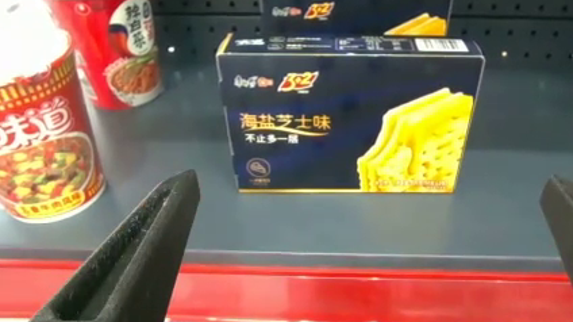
the blue cracker box at pixel 349,107 end-to-end length: 15.7 cm
the blue cracker box at pixel 349,107 - width: 10.2 cm
the blue cracker box at pixel 349,107 distance from the large noodle cup at pixel 15,125: 19.3 cm
the large noodle cup at pixel 15,125 z-depth: 24.5 cm
